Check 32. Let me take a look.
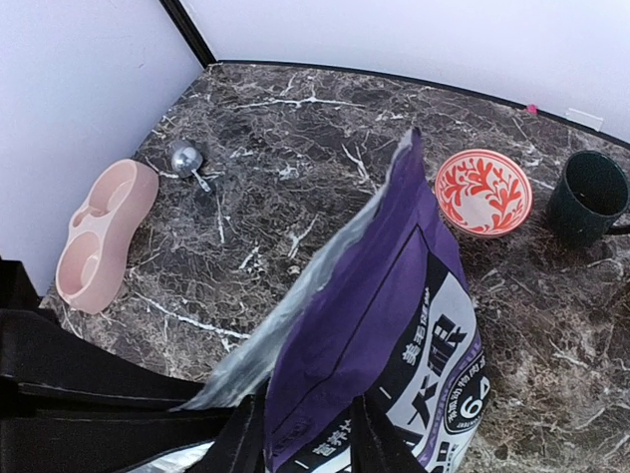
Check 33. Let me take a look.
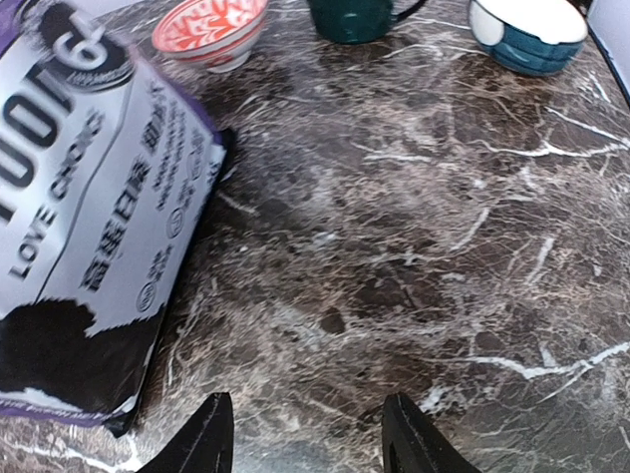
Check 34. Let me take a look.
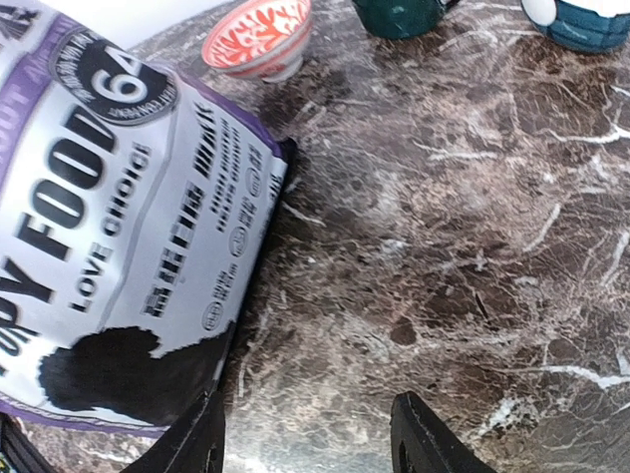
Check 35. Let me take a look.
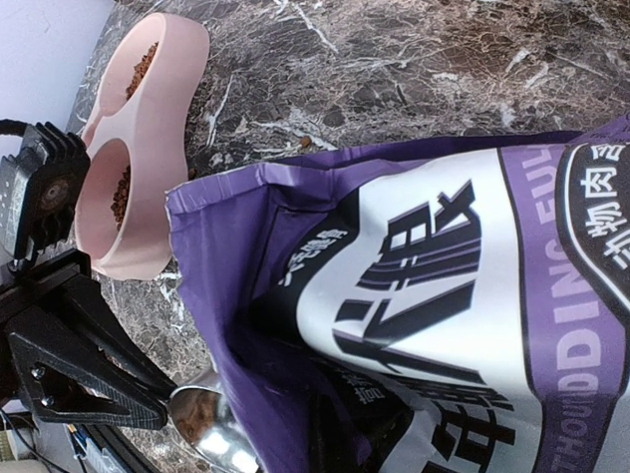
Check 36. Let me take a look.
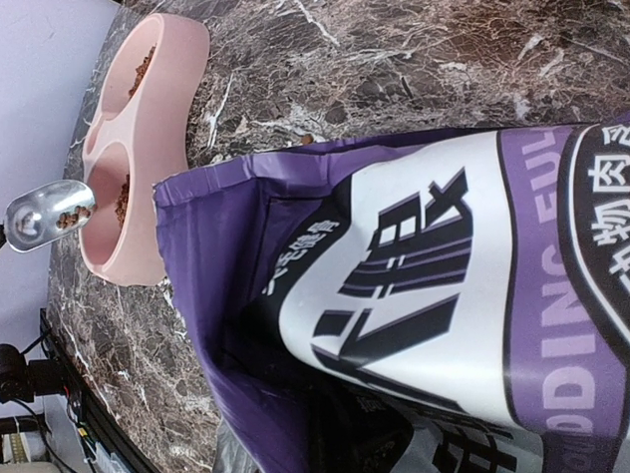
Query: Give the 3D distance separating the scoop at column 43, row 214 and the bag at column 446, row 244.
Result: 14.2 inches.
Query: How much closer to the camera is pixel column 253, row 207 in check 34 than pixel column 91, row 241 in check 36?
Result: 4.3 inches.
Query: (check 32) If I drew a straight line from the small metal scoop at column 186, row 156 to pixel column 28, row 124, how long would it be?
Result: 13.6 inches.
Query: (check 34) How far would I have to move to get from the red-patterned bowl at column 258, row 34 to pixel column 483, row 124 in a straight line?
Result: 9.8 inches.
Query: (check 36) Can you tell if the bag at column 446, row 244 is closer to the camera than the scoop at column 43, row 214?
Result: Yes.
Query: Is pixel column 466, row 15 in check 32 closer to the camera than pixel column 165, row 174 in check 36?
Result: No.
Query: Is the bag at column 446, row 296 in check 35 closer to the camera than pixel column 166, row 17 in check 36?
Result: Yes.
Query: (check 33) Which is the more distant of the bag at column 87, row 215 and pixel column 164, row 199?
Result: Pixel column 164, row 199.
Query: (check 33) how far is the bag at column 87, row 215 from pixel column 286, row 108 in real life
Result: 8.0 inches.
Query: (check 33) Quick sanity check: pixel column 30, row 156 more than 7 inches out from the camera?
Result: No.
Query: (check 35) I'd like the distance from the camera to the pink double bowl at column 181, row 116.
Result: 11.9 inches.
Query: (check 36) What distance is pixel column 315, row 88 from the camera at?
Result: 8.8 inches.
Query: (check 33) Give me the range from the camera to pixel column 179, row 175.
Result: 6.7 inches.
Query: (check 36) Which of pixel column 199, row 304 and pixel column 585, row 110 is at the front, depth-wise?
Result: Pixel column 199, row 304.
